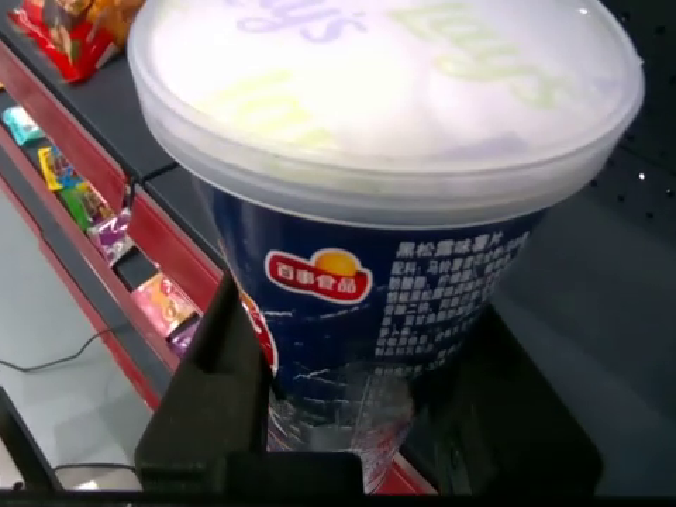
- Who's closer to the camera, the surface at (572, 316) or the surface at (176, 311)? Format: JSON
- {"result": "surface at (572, 316)"}
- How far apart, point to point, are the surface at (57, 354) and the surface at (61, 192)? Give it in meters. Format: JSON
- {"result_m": 0.523}
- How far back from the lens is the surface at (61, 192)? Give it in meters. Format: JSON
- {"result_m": 0.871}
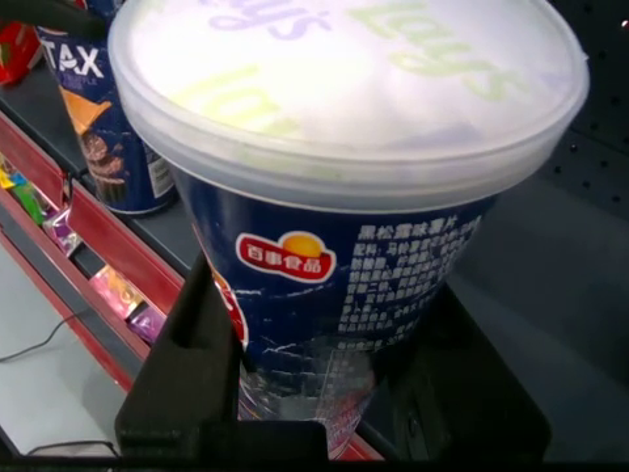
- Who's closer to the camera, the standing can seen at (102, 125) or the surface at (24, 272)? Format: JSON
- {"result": "standing can seen at (102, 125)"}
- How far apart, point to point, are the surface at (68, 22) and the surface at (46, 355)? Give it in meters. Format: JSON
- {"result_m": 1.187}
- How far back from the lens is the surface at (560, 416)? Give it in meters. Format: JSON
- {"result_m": 0.274}
